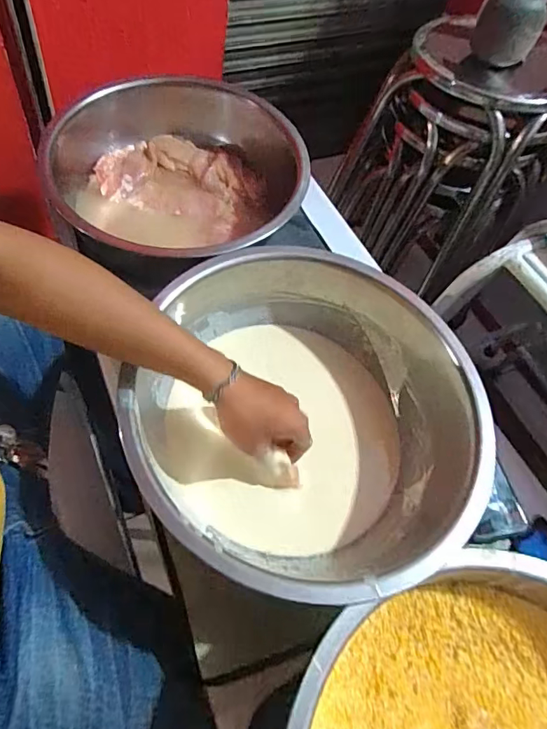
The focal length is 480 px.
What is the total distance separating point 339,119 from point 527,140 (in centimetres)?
91.3

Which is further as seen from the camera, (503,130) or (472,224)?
(472,224)

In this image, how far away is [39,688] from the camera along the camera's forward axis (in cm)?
42.3

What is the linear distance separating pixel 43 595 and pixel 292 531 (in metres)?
0.25

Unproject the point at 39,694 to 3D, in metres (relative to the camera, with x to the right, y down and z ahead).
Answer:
(-0.201, 0.271, 0.421)

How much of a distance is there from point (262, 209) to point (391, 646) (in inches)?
22.39

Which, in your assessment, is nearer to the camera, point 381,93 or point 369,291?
point 369,291

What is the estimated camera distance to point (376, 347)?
627 mm

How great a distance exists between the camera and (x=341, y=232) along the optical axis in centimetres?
79.5

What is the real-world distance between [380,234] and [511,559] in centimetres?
68.1

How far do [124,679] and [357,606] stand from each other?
0.757ft

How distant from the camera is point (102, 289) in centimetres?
38.1

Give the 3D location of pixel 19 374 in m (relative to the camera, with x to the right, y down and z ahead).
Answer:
(-0.319, 0.007, 0.564)

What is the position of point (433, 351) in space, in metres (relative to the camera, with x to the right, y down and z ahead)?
(0.179, -0.024, 0.577)

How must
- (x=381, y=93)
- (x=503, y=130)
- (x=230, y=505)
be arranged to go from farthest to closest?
(x=381, y=93)
(x=503, y=130)
(x=230, y=505)

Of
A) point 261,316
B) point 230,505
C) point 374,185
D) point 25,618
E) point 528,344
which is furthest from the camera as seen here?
point 528,344

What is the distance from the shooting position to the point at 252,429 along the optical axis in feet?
1.52

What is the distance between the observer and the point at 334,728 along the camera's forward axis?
428 mm

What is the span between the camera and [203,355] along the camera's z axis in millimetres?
439

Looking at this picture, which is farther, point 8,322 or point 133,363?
point 8,322

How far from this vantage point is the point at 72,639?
1.490 feet

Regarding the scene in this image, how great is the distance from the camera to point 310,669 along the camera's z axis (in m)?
0.39

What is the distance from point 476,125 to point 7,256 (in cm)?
76.1
